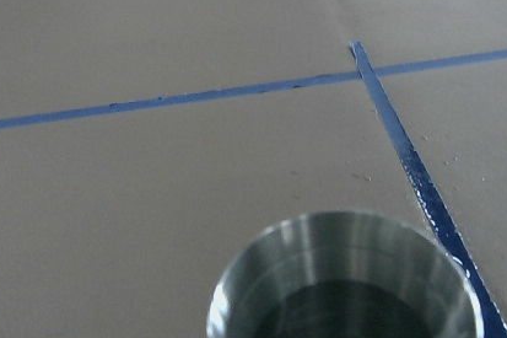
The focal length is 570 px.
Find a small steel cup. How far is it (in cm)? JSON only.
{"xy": [322, 252], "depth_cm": 12.2}
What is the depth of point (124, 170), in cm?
31.3
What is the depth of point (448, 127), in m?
0.33
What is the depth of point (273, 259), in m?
0.12
